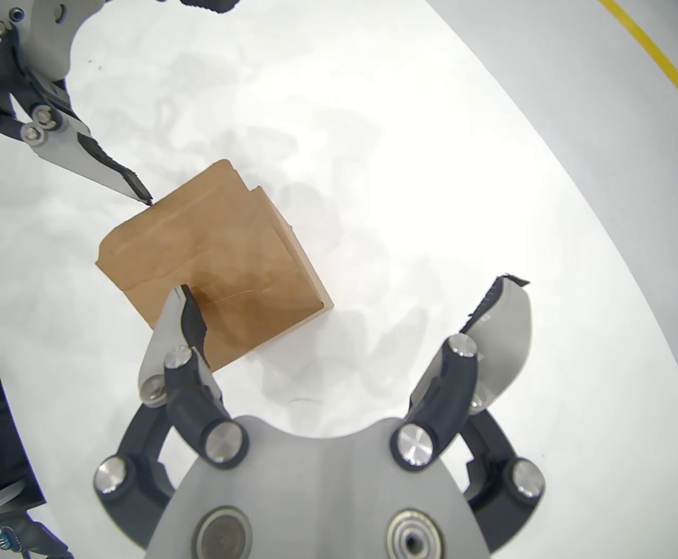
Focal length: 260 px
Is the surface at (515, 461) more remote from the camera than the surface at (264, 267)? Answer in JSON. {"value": false}
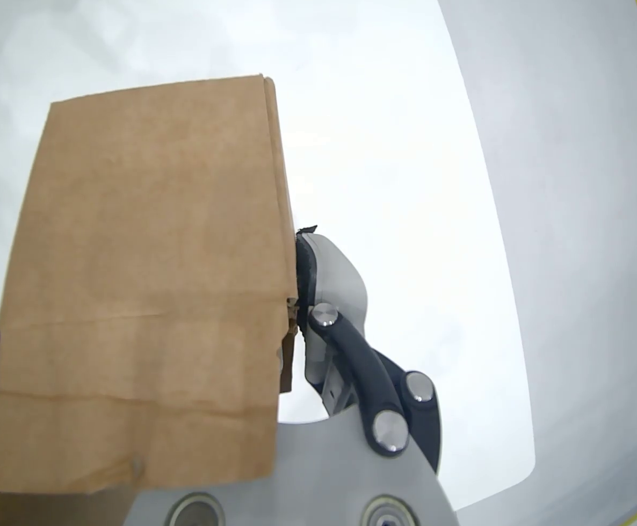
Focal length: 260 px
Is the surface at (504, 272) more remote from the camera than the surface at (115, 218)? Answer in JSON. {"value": true}
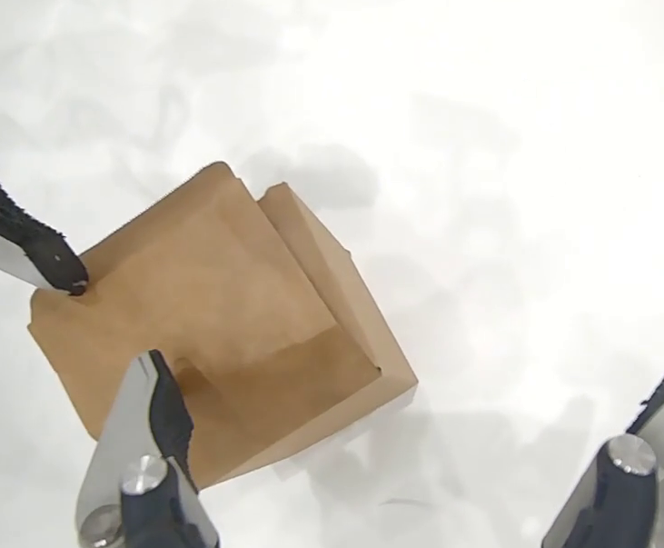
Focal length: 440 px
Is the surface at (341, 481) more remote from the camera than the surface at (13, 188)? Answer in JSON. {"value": false}
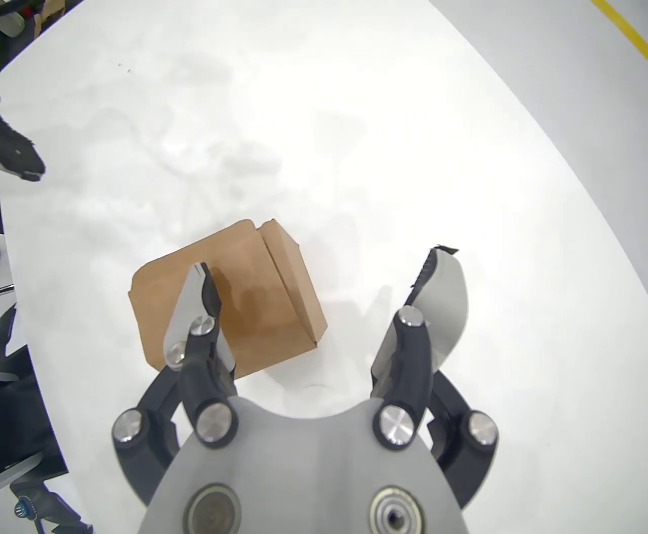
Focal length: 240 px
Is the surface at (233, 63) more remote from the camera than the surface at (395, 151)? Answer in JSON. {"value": true}
